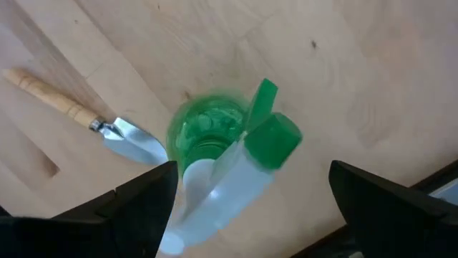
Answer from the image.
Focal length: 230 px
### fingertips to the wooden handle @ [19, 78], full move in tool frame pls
left by 22.3 centimeters, up by 2.4 centimeters and forward by 13.8 centimeters

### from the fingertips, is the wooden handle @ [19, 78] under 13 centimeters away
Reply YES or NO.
NO

